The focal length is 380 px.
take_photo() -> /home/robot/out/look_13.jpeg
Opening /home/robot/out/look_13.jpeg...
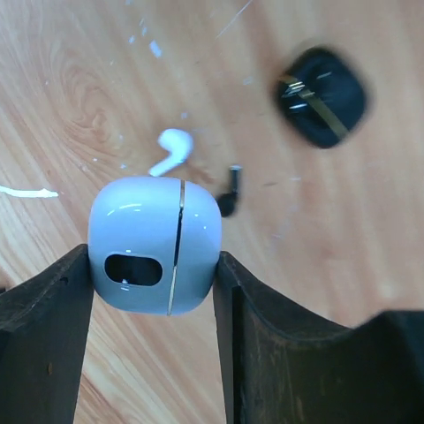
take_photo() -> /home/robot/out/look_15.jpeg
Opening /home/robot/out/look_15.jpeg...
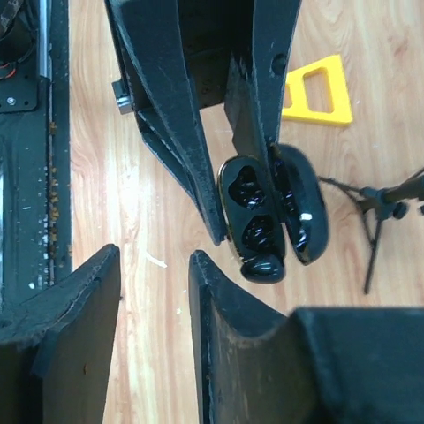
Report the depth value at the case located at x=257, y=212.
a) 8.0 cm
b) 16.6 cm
b) 16.6 cm
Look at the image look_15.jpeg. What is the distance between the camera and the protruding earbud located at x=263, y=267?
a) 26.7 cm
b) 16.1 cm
b) 16.1 cm
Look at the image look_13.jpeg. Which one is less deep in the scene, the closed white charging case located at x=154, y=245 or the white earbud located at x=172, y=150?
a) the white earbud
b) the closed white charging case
b) the closed white charging case
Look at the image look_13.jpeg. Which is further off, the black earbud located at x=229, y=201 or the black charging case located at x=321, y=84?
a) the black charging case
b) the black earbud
b) the black earbud
